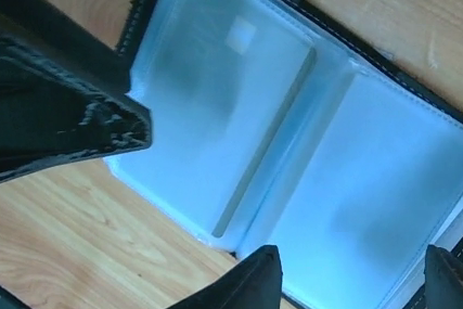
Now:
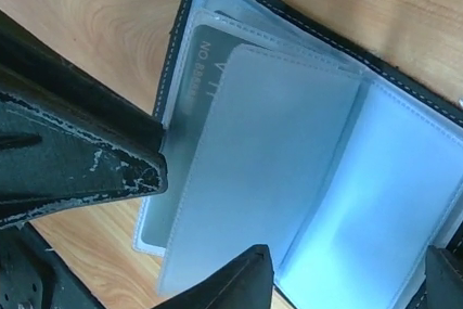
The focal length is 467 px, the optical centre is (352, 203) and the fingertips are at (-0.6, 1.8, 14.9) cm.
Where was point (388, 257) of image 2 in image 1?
[393, 248]
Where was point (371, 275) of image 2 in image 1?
[373, 264]
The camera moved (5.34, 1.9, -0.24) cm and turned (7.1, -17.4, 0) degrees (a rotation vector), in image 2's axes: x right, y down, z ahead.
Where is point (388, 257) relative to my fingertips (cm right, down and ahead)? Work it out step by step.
Same point in image 1: (393, 248)
Lens distortion: small
Without the rotation = (393, 248) rotated by (-7.1, 17.4, 0) degrees = (547, 314)
Disparity in x = 547 - 388 = 159 px
Pixels from centre = 547 - 352 = 195 px
Depth = (focal length * move right - pixels from centre * move ahead) / disparity = (467 * 5.34 - 195 * (-0.24)) / 159 = (2493.78 - (-46.8)) / 159 = 2540.58 / 159 = 16.0 cm
Right of the camera = (x - centre x) * depth / focal length = (388 - 352) * 16.0 / 467 = 1.2 cm
Down from the camera = (y - centre y) * depth / focal length = (257 - 203) * 16.0 / 467 = 1.9 cm
From the fingertips = (right, down, depth) - fingertips = (1.2, 1.9, 16.0) - (-0.6, 1.8, 14.9) = (1.8, 0.1, 1.1) cm
Between the fingers? maybe
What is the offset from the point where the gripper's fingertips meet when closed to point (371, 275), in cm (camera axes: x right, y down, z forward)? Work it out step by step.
Same point in image 1: (373, 264)
Lens distortion: small
Without the rotation = (373, 264) rotated by (-7.1, 17.4, 0) degrees = (524, 331)
Disparity in x = 524 - 371 = 153 px
Pixels from centre = 524 - 352 = 172 px
Depth = (focal length * move right - pixels from centre * move ahead) / disparity = (467 * 5.34 - 172 * (-0.24)) / 153 = (2493.78 - (-41.28)) / 153 = 2535.06 / 153 = 16.6 cm
Right of the camera = (x - centre x) * depth / focal length = (371 - 352) * 16.6 / 467 = 0.7 cm
Down from the camera = (y - centre y) * depth / focal length = (275 - 203) * 16.6 / 467 = 2.6 cm
From the fingertips = (right, down, depth) - fingertips = (0.7, 2.6, 16.6) - (-0.6, 1.8, 14.9) = (1.3, 0.8, 1.7) cm
Between the fingers? maybe
